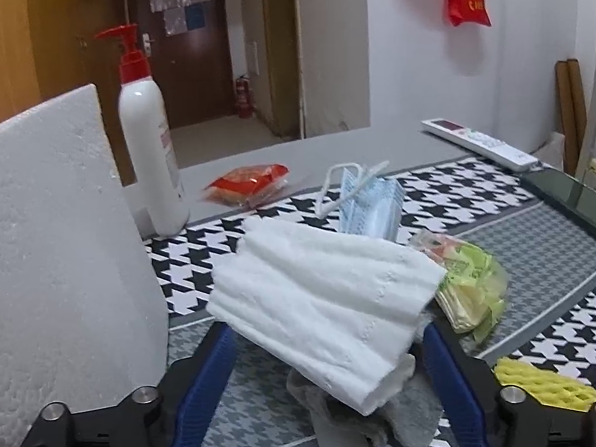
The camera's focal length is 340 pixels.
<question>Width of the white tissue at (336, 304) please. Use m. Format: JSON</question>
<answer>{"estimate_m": 0.059}</answer>
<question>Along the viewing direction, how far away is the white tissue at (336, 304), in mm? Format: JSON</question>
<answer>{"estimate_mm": 128}</answer>
